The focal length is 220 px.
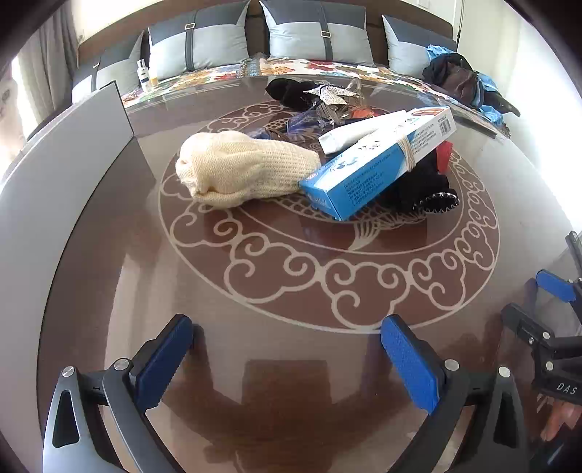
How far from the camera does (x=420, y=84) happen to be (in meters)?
0.740

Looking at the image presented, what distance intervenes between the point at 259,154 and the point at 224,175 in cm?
2.8

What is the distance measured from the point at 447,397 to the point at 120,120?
39.5 centimetres

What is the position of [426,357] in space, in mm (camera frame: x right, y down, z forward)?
(55, 41, 68)

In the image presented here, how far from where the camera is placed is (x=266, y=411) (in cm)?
9.0

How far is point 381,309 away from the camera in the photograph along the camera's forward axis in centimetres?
11.7

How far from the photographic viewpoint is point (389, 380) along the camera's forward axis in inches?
3.76

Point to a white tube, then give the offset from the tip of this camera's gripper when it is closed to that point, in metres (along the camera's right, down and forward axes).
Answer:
(359, 134), offset (0.058, -0.126, 0.019)

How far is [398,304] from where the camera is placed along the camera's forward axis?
119mm

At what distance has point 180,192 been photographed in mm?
171

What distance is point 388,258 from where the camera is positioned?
135mm

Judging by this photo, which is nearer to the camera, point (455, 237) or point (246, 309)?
point (246, 309)

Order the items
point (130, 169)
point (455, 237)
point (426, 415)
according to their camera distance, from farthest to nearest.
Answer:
point (130, 169) > point (455, 237) > point (426, 415)

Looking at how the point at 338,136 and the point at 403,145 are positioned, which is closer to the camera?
the point at 403,145

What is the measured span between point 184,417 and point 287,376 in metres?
0.061

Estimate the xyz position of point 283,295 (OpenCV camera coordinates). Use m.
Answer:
(-0.001, 0.024, 0.124)

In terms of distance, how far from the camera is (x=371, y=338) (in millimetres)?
109

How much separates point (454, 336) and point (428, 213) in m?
0.101
